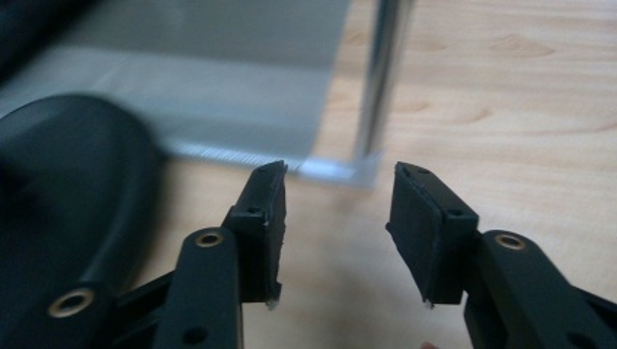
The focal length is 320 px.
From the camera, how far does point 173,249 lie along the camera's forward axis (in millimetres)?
142

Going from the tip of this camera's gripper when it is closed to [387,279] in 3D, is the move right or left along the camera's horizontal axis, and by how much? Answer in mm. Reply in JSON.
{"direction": "right", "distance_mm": 24}

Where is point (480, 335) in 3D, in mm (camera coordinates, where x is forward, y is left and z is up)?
(64, -35, -33)

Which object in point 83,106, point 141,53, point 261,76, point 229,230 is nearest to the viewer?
point 229,230

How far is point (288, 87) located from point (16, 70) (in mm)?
191

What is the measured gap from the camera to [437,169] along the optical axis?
0.524 ft

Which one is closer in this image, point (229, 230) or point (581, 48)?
point (229, 230)

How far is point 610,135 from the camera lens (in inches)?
6.57

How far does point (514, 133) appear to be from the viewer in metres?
0.171

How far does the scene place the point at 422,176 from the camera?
90 mm

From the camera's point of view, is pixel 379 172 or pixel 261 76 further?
pixel 261 76

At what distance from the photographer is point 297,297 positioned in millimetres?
128

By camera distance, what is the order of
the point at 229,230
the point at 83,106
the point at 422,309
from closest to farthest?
the point at 229,230 < the point at 422,309 < the point at 83,106

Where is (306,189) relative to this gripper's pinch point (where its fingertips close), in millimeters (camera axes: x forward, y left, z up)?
(44, 10, -1)

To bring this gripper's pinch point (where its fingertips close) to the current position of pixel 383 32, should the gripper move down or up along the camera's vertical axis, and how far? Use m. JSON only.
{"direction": "up", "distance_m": 0.051}

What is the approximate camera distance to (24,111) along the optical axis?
158 mm

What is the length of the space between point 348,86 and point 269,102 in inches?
1.95

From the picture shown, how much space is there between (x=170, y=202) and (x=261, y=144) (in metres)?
0.053

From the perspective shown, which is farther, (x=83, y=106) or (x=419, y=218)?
(x=83, y=106)

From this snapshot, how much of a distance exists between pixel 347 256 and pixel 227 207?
0.061 metres

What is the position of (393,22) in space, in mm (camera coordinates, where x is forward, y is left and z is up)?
(95, -26, 46)

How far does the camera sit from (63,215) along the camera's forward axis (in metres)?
0.133

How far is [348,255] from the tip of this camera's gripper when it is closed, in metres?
0.039

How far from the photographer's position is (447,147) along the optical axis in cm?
16.7

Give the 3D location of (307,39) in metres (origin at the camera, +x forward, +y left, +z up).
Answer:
(0.222, 0.000, 0.094)

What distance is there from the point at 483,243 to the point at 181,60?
214mm

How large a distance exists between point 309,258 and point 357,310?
1.13 inches
